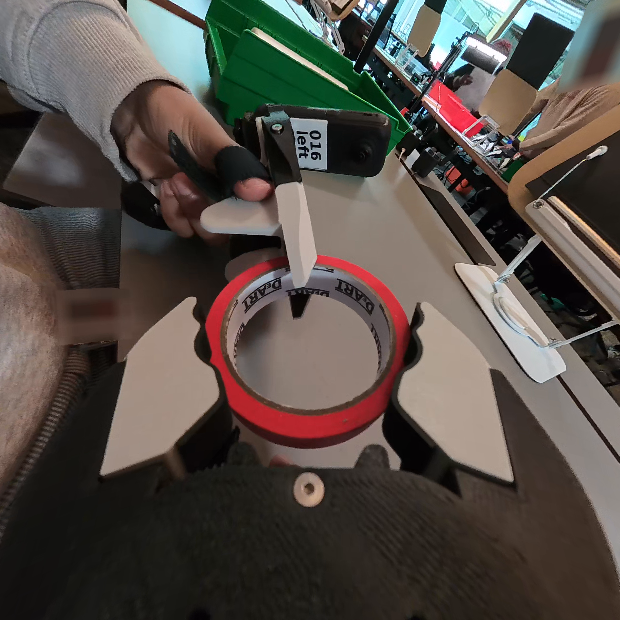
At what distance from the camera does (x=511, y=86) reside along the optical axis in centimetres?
154.0

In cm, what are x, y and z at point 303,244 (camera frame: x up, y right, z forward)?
(3.3, -0.3, 13.4)

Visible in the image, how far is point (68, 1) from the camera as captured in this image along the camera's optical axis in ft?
0.555

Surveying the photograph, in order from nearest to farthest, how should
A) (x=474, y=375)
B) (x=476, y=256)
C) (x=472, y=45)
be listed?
(x=474, y=375) → (x=476, y=256) → (x=472, y=45)

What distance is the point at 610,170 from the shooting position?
12.70 inches

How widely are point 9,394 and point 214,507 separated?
0.179 m

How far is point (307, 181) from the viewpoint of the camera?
380mm

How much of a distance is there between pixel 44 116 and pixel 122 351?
3.101ft

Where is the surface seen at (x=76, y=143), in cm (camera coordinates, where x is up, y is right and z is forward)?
(46.2, -64.7, 72.1)

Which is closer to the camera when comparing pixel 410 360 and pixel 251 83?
pixel 410 360

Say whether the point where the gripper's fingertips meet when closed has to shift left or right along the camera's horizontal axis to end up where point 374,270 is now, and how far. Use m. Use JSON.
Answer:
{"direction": "right", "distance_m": 0.084}

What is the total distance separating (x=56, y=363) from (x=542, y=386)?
1.814 feet

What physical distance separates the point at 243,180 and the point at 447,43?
705.8 centimetres

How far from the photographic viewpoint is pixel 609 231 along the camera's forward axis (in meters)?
0.311

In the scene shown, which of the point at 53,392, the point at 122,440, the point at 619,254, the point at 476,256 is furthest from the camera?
the point at 476,256

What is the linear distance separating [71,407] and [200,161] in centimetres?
18.0

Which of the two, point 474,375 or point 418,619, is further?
point 474,375

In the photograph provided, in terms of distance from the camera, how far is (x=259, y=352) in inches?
7.81

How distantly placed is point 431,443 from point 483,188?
2.119 meters

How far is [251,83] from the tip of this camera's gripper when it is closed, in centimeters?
32.9

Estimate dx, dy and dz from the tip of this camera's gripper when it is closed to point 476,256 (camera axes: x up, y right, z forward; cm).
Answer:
(10.6, 35.3, 40.7)

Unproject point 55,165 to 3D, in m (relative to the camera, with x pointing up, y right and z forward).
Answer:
(0.372, -0.657, 0.672)

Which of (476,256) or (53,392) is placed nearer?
(53,392)

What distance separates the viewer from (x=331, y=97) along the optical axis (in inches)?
13.73

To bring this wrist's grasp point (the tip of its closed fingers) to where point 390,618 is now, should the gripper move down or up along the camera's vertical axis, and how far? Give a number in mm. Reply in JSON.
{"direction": "down", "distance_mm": 51}

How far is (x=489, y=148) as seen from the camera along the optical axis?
185.8cm

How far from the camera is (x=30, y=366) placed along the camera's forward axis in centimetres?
15.7
